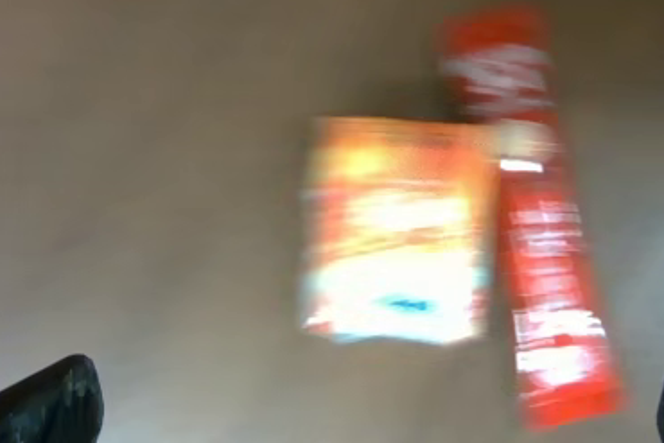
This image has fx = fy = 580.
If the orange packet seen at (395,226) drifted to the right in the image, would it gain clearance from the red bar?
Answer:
no
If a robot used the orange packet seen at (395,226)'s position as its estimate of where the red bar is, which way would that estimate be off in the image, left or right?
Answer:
left
